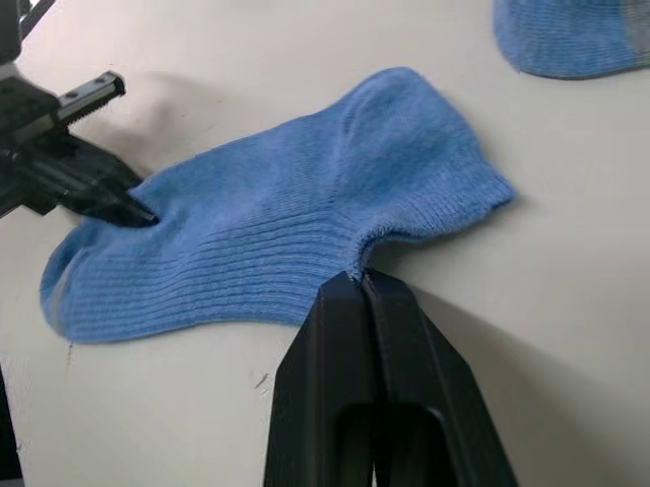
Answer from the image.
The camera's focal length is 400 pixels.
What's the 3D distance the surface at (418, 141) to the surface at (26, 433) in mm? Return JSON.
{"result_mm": 198}

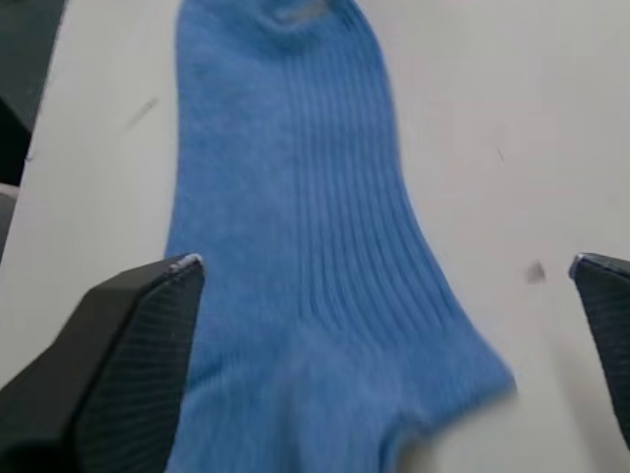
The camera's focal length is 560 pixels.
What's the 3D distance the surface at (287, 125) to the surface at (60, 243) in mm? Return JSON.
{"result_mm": 81}

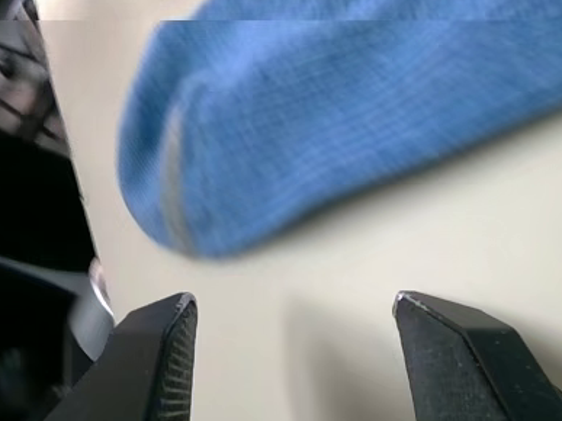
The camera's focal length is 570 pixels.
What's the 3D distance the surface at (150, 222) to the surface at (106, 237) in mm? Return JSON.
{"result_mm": 29}

